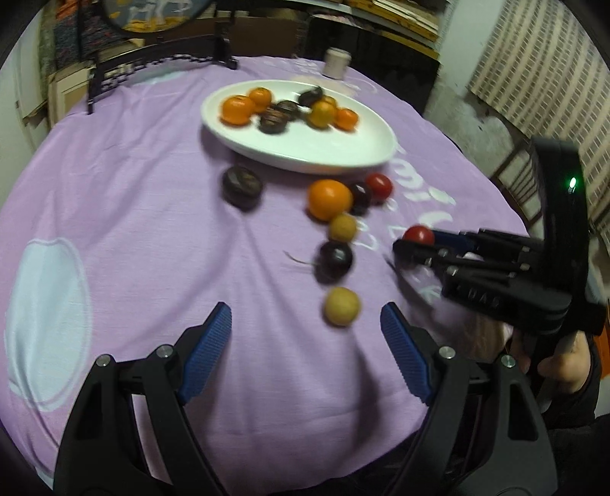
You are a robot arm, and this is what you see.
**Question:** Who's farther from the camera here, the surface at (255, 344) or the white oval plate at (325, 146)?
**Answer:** The white oval plate at (325, 146)

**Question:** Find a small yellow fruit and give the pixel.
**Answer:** (342, 306)

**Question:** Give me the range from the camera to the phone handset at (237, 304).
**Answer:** Not in frame

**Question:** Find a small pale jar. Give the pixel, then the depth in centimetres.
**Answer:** (337, 63), 48.7cm

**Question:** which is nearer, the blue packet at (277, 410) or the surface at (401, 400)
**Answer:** No blue packet in view

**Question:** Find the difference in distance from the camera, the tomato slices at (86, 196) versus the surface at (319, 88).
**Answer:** No tomato slices visible

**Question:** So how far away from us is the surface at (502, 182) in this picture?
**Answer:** 83.1cm

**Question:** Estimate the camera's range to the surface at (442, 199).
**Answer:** 27.1cm

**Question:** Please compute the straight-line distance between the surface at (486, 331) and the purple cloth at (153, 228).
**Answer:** 30.9cm

